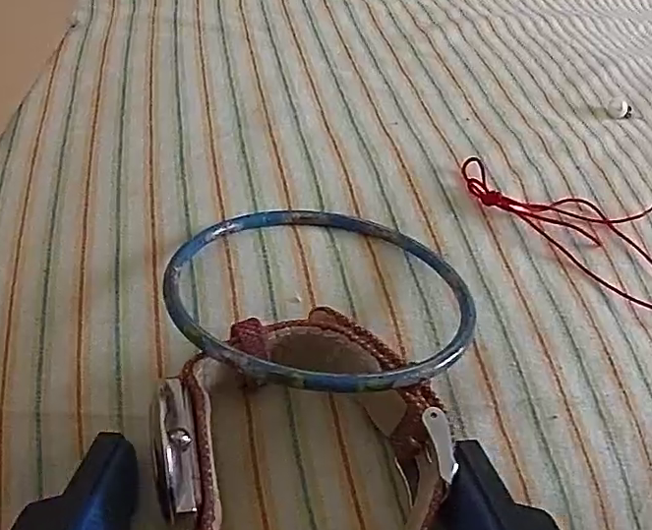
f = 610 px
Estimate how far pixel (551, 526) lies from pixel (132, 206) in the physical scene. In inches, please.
Around 5.2 in, point to point.
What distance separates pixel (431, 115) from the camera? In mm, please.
Looks like 208 mm.
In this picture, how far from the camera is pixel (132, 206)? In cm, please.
About 16.2 cm from the camera.
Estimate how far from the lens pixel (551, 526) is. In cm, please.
That's 8.3 cm.
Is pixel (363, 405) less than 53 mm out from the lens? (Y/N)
N
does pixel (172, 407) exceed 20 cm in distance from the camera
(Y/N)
N
